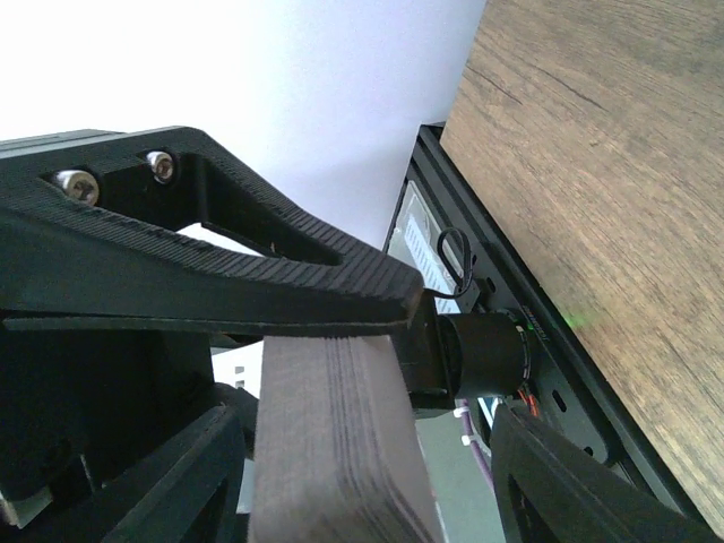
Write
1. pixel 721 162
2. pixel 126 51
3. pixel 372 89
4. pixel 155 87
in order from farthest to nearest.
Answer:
pixel 372 89 → pixel 155 87 → pixel 126 51 → pixel 721 162

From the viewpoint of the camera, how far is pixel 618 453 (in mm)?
251

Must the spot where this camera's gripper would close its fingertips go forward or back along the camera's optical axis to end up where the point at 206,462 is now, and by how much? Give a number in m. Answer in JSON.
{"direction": "back", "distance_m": 0.021}

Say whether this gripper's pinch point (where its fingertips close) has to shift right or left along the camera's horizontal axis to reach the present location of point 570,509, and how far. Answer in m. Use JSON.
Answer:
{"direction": "right", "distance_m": 0.028}

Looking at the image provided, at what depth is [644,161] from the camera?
24.1cm

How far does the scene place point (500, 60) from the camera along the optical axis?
0.371 meters

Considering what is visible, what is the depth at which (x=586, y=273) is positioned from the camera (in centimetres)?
28.1

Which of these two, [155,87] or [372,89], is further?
[372,89]

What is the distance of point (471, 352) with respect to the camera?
11.84 inches

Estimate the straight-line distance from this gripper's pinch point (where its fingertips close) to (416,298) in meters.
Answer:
0.035

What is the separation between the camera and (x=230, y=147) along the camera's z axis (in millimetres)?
506

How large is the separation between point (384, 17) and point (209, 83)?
0.623ft

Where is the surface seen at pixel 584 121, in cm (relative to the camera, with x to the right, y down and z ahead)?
(14.5, -9.7, 28.2)

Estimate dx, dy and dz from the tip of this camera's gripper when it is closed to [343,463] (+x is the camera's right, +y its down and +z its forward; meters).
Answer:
(-0.003, -0.013, -0.047)

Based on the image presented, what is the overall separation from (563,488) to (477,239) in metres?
0.352

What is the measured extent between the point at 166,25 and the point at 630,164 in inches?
16.05

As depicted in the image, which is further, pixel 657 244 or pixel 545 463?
pixel 657 244

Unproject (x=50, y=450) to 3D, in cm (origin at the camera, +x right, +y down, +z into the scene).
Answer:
(-6.8, 4.0, 9.7)

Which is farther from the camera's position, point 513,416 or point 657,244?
point 657,244

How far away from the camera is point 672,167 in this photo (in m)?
0.225

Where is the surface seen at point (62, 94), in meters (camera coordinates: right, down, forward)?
(-0.294, -0.175, 0.432)

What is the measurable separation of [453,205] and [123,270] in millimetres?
407

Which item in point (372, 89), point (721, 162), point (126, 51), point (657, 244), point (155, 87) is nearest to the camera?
point (721, 162)

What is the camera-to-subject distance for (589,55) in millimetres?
277

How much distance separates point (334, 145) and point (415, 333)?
32.0 cm

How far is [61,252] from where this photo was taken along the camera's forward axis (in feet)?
0.220

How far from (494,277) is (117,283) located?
0.329 m
